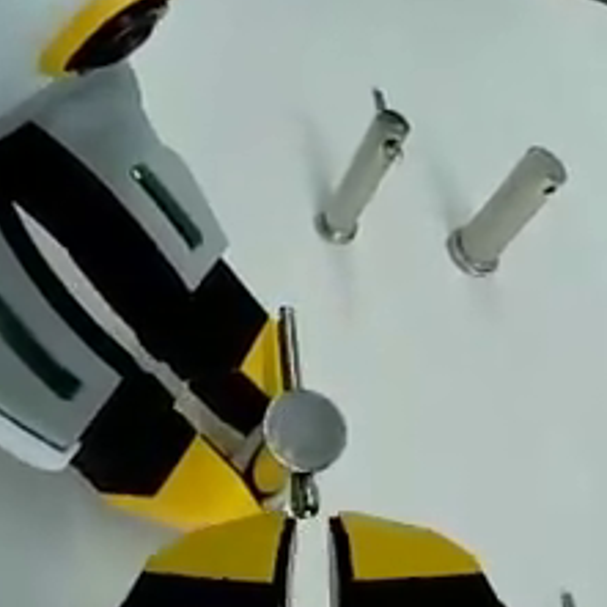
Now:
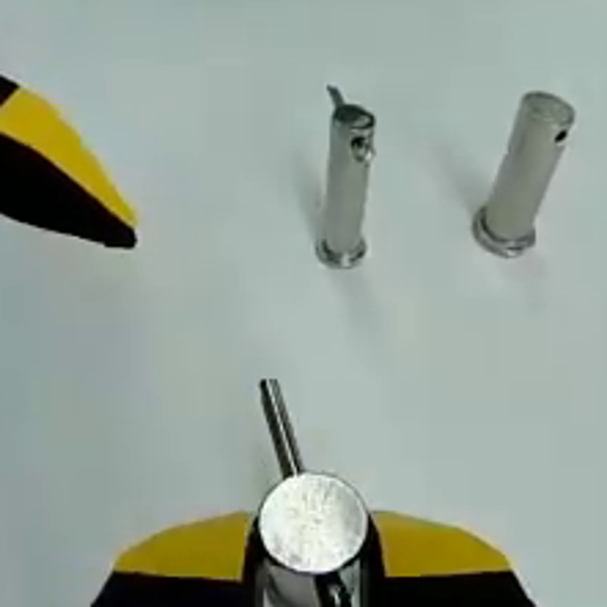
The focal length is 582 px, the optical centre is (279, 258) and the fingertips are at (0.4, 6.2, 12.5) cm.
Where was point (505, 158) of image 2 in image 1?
[496, 193]
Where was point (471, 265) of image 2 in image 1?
[440, 272]
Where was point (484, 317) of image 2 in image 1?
[441, 319]
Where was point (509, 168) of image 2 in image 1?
[496, 203]
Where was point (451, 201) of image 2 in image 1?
[435, 215]
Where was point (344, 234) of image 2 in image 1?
[345, 215]
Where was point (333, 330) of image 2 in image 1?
[322, 291]
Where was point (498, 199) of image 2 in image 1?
[477, 225]
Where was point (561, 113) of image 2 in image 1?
[555, 172]
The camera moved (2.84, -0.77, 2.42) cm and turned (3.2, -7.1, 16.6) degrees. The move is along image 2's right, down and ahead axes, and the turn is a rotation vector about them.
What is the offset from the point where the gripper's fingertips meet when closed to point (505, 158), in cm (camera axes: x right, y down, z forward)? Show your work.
Match in image 1: (496, 193)
Lens distortion: significant, but it mostly cancels in the depth
Without the rotation = (496, 193) rotated by (-3.2, 7.1, -16.6) degrees = (555, 150)
Shift in x = 555 - 505 = 50 px
Pixels from centre = 555 - 279 = 276 px
Depth = (focal length × move right - pixels from centre × move ahead) / shift = (582 × 2.84 - 276 × 2.42) / 50 = (1652.88 - 667.92) / 50 = 984.96 / 50 = 19.7 cm
Right of the camera ≈ 8.1 cm
Down from the camera ≈ -3.6 cm
Offset = (right, down, depth) - fingertips = (8.1, -3.6, 19.7) - (0.4, 6.2, 12.5) = (7.7, -9.8, 7.2) cm
Would the fingertips close on that exact spot? no
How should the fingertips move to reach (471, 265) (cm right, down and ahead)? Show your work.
Match in image 1: (440, 272)
Lens distortion: small
Without the rotation = (440, 272) rotated by (-3.2, 7.1, -16.6) degrees = (522, 246)
Shift in x = 522 - 471 = 51 px
Pixels from centre = 522 - 279 = 243 px
Depth = (focal length × move right - pixels from centre × move ahead) / shift = (582 × 2.84 - 243 × 2.42) / 51 = (1652.88 - 588.06) / 51 = 1064.82 / 51 = 20.9 cm
Right of the camera ≈ 7.1 cm
Down from the camera ≈ 0.2 cm
Offset = (right, down, depth) - fingertips = (7.1, 0.2, 20.9) - (0.4, 6.2, 12.5) = (6.7, -6.0, 8.4) cm
Would the fingertips close on that exact spot? no
